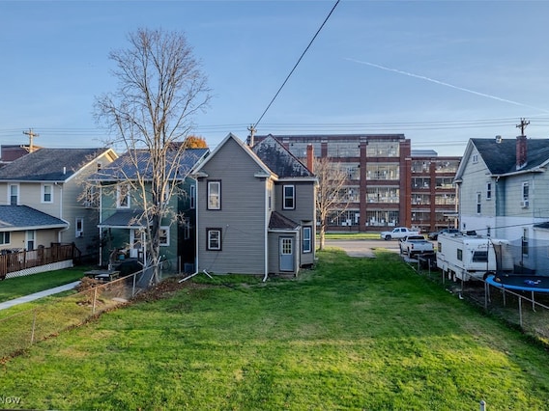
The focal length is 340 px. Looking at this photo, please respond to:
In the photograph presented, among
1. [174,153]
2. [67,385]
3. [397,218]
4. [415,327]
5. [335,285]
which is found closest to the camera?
[67,385]

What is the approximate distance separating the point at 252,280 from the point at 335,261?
871cm

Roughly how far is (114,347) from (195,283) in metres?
9.38

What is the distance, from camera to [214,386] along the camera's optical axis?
7.86m

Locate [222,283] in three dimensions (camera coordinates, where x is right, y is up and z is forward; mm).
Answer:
(-2908, -4381, 19252)

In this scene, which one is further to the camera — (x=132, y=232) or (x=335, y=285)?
(x=132, y=232)

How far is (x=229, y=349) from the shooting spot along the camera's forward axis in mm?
9906

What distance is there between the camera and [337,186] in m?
42.3

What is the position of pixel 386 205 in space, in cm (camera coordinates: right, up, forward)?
(1817, 8, 5542)

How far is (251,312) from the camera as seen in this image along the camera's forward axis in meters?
13.8

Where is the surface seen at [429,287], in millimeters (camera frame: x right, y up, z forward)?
(8400, -4420, 18435)

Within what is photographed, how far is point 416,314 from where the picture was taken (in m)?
13.4

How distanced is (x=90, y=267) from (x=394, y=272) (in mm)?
20535

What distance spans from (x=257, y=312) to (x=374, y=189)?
151 feet

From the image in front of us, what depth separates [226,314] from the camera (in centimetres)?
1352

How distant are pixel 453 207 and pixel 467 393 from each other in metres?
53.5

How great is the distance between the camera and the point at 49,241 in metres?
24.4

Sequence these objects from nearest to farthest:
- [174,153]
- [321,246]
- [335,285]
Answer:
[335,285], [174,153], [321,246]

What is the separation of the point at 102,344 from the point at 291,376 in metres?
5.82

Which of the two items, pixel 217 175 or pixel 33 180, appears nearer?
pixel 217 175

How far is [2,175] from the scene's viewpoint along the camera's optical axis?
26.1 m

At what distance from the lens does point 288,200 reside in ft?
79.7

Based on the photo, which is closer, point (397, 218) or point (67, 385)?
point (67, 385)
